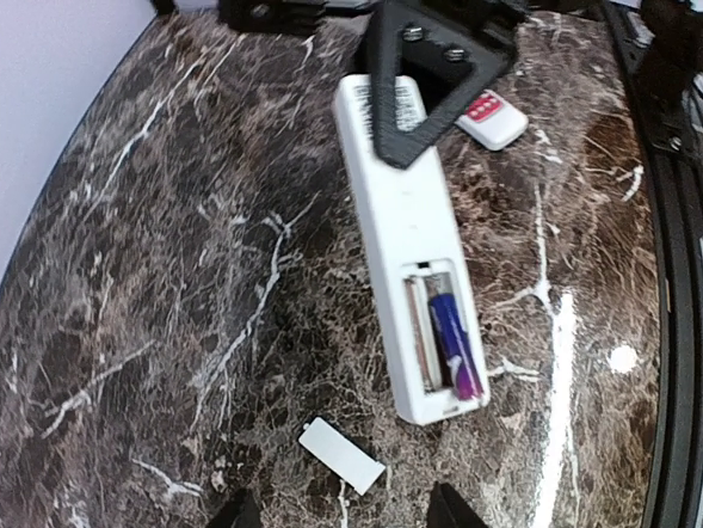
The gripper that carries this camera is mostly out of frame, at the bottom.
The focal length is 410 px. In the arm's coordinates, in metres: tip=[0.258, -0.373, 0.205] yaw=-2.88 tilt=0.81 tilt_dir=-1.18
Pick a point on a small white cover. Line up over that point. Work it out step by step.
Small white cover: at (341, 454)
Going straight down, the gripper lands at: (381, 467)
Offset right in the image ≈ -0.027 m
Offset up in the image ≈ 0.009 m
Image right, in the arm's axes = (cos(yaw), sin(yaw)) = (cos(-2.88), sin(-2.88)) = (-0.966, -0.259)
Image up, in the arm's axes = (-sin(yaw), cos(yaw)) = (0.259, -0.966)
Move = offset right * image right + offset up * image up = -0.027 * (-0.966, -0.259) + 0.009 * (0.259, -0.966) = (0.028, -0.002) m
Target = tip + move = (0.258, -0.373) + (0.028, -0.002) = (0.286, -0.375) m
Length of the move = sqrt(0.028^2 + (-0.002)^2) = 0.028 m
Lined up to begin with (within 0.02 m)? 0.028 >= 0.02, so no
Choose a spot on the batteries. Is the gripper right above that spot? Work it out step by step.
Batteries: at (452, 347)
Going straight down, the gripper lands at: (381, 467)
Offset right in the image ≈ 0.036 m
Offset up in the image ≈ 0.049 m
Image right, in the arm's axes = (cos(yaw), sin(yaw)) = (cos(-2.88), sin(-2.88)) = (-0.966, -0.259)
Image up, in the arm's axes = (-sin(yaw), cos(yaw)) = (0.259, -0.966)
Move = offset right * image right + offset up * image up = 0.036 * (-0.966, -0.259) + 0.049 * (0.259, -0.966) = (-0.022, -0.057) m
Target = tip + move = (0.258, -0.373) + (-0.022, -0.057) = (0.236, -0.430) m
Length of the move = sqrt((-0.022)^2 + (-0.057)^2) = 0.061 m
Lined up (within 0.02 m)? 0.061 >= 0.02, so no
